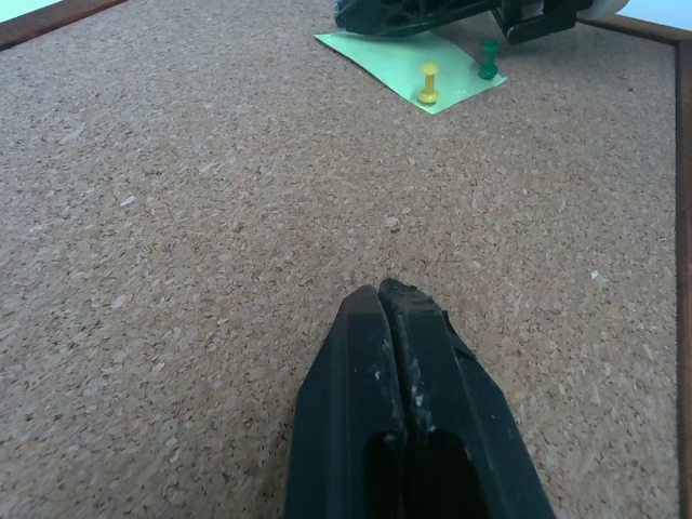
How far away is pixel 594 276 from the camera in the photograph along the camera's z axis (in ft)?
0.387

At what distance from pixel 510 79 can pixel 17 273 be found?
0.194 m

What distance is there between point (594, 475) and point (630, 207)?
91 millimetres

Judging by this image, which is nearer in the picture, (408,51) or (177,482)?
(177,482)

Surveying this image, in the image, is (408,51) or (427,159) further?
(408,51)

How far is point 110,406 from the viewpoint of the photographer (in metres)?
0.089

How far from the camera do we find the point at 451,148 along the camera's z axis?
15.1cm

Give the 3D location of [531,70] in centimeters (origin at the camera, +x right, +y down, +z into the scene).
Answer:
(8.5, -8.8, 19.2)

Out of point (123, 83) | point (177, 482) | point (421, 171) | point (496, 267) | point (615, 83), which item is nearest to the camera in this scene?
point (177, 482)

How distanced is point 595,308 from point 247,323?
3.54 inches

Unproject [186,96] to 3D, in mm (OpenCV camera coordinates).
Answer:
(-60, -64, 162)

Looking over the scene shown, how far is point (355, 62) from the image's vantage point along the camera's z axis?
185mm

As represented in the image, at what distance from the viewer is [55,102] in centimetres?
15.5

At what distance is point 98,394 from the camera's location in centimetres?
9.0

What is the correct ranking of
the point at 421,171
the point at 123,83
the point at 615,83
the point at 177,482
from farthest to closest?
1. the point at 615,83
2. the point at 123,83
3. the point at 421,171
4. the point at 177,482

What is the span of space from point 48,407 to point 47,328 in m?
0.020

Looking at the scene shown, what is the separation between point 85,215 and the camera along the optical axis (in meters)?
0.121

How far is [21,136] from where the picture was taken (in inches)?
5.56

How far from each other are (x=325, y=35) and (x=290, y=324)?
6.14 inches

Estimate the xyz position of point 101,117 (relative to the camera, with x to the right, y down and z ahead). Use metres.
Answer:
(-0.087, -0.052, 0.151)

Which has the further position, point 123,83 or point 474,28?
point 474,28

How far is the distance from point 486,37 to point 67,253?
20.6 cm

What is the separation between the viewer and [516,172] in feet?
0.476
